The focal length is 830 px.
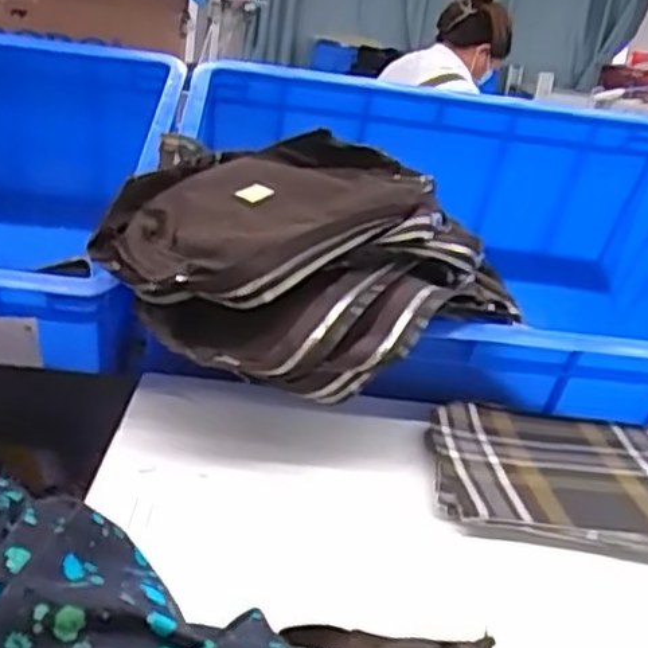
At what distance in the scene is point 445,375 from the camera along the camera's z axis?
66.0 centimetres

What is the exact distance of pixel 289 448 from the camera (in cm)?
57.3

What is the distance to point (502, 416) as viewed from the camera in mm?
626

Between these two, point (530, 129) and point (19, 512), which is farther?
point (530, 129)

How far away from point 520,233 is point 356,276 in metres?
0.444

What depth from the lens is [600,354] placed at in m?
0.647

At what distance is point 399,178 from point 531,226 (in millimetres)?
333

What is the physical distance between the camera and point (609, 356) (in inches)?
25.55

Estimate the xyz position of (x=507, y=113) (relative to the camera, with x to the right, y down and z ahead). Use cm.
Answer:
(19.2, -22.1, 86.2)

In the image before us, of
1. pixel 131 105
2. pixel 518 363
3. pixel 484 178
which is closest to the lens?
pixel 518 363

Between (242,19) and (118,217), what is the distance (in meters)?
1.208

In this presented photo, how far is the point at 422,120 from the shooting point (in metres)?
0.865

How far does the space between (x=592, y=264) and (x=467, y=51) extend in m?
1.319

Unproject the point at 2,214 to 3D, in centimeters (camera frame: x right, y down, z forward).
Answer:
(-34.6, -11.8, 88.3)

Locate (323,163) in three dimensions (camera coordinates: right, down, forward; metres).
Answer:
(-0.001, -0.140, 0.716)

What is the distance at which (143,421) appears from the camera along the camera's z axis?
0.578m

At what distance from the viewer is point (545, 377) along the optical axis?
0.661 metres

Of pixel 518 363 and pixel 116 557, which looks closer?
pixel 116 557

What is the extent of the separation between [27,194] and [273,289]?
1.475ft

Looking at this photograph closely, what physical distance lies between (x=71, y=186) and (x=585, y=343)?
543mm

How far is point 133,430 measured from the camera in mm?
567

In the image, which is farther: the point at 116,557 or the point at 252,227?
the point at 252,227

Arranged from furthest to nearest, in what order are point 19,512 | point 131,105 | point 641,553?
point 131,105
point 641,553
point 19,512
